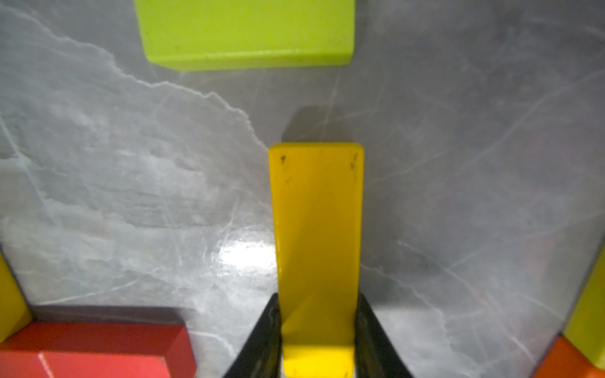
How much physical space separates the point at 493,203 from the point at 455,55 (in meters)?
0.05

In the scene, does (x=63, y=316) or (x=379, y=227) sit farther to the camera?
(x=63, y=316)

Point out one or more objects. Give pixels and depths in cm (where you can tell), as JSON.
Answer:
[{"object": "short yellow block", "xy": [317, 229], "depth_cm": 7.0}, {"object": "lime-green block", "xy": [245, 32]}]

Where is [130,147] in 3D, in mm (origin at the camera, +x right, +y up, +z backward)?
(-70, 14, -83)

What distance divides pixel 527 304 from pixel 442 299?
35mm

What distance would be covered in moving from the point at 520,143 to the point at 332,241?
0.07 meters

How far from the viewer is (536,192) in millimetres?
78

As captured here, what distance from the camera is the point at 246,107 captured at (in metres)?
0.08

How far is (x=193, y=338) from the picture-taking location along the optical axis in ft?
0.36

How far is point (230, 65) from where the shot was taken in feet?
0.22

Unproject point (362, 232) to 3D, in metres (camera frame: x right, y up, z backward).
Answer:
(0.022, -0.018, -0.087)

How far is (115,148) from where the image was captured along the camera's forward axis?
0.08 meters

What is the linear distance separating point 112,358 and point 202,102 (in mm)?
113

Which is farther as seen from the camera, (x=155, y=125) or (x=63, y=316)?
(x=63, y=316)

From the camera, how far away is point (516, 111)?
72 mm

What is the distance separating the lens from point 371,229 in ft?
0.28

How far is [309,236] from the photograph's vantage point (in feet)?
0.23
